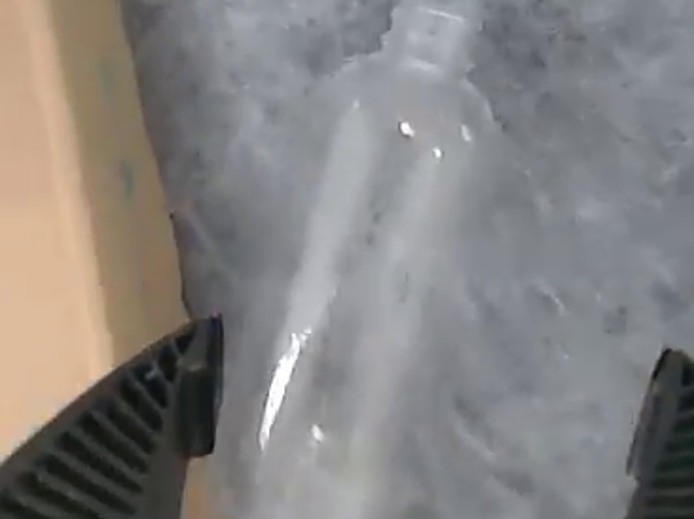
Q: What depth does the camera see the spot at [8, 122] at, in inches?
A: 8.5 in
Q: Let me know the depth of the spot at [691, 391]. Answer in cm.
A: 11.7 cm
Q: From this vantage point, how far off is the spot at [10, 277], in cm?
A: 21.4 cm
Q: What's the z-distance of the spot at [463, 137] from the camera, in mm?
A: 207 mm
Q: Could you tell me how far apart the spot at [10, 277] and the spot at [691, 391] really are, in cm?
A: 16.3 cm
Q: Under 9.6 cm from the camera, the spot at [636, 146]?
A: No
